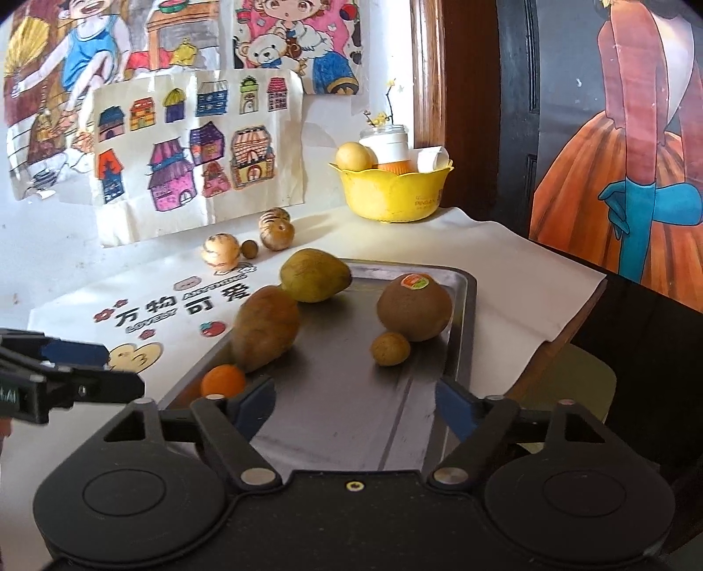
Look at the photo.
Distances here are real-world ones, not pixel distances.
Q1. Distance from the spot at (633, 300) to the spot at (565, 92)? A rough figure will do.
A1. 48 cm

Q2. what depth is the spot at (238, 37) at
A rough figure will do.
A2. 38 cm

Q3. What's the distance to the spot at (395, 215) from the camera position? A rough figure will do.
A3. 52 cm

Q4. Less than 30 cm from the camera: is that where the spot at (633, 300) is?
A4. no

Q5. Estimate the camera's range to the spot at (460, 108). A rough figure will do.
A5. 54 cm

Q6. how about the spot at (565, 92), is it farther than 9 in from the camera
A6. yes

